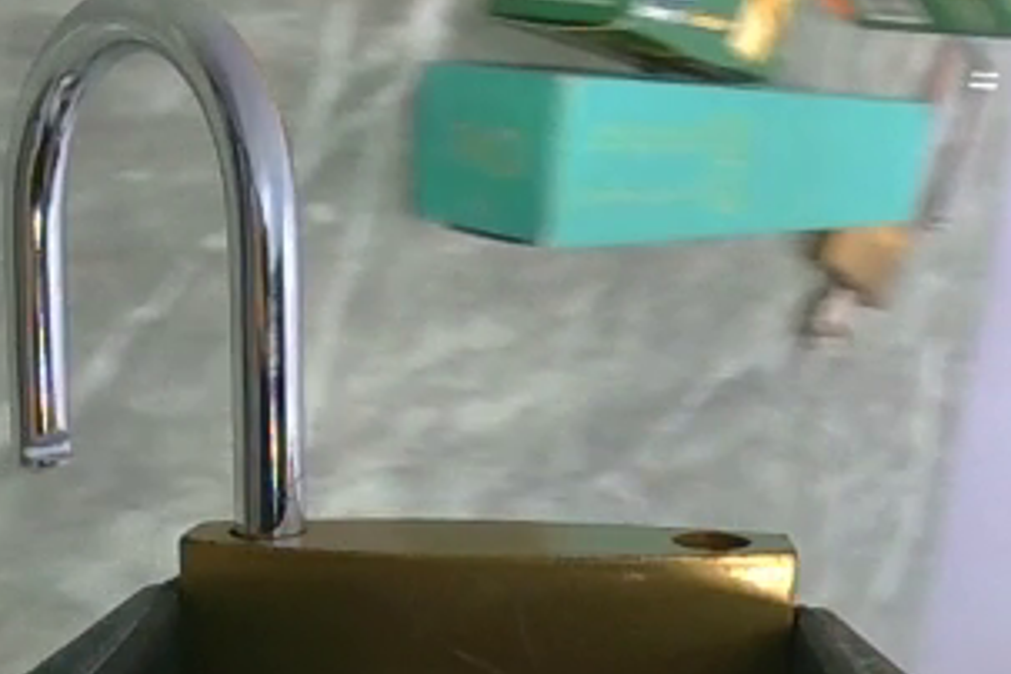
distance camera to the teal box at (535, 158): 30.3cm
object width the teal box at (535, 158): 4.0cm
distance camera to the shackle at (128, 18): 14.2cm
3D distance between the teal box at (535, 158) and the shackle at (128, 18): 16.8cm
